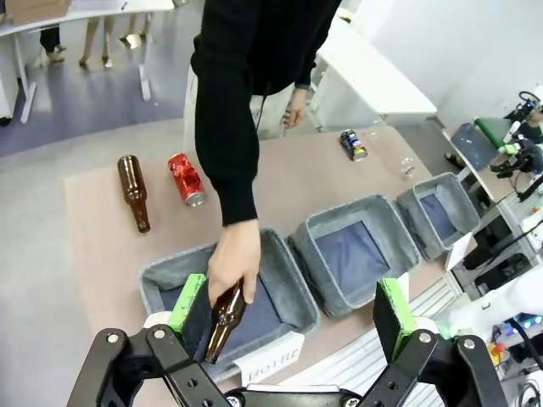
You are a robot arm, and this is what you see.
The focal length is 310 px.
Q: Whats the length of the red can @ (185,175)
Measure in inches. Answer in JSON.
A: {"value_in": 5.5}
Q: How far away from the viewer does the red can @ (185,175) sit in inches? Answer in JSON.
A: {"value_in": 28.5}
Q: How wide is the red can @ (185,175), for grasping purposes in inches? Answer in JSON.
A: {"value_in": 2.3}
